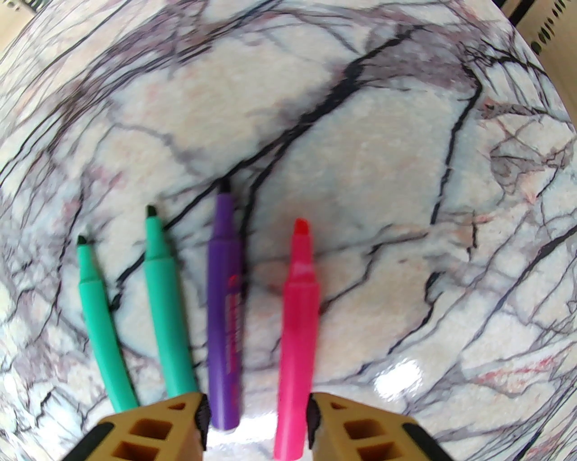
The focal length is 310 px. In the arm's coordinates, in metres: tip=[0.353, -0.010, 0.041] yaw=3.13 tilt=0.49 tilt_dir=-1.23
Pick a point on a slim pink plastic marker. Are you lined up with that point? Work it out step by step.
Slim pink plastic marker: pixel (301, 287)
Spot straight below the gripper: (278, 350)
Gap right in the picture ≈ 0.009 m
Gap up in the picture ≈ 0.027 m
Picture right, in the arm's axes = (cos(yaw), sin(yaw)) = (cos(3.13), sin(3.13)) = (-1.000, 0.012)
Picture up, in the arm's axes = (-sin(yaw), cos(yaw)) = (-0.012, -1.000)
Move = gap right × picture right + gap up × picture up = 0.009 × (-1.000, 0.012) + 0.027 × (-0.012, -1.000) = (-0.009, -0.027) m
Target = tip + move = (0.353, -0.010) + (-0.009, -0.027) = (0.344, -0.037) m
Distance to move = √((-0.009)² + (-0.027)²) = 0.028 m
Lined up (within 0.02 m)? 0.028 ≥ 0.02, so no
